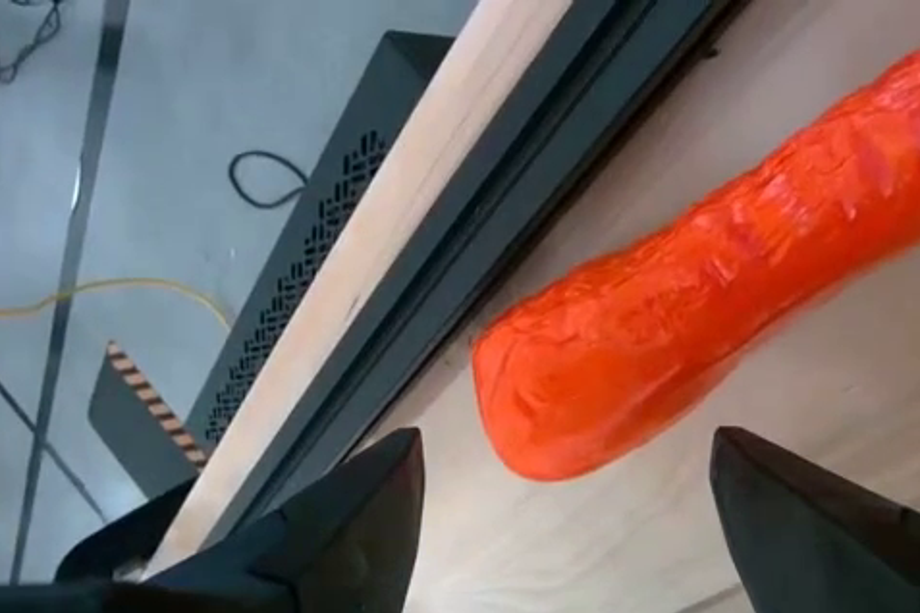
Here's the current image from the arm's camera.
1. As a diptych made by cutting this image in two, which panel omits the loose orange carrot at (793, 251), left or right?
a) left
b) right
a)
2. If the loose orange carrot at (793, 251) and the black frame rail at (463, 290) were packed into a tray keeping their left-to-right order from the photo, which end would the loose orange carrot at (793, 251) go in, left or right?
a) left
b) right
b)
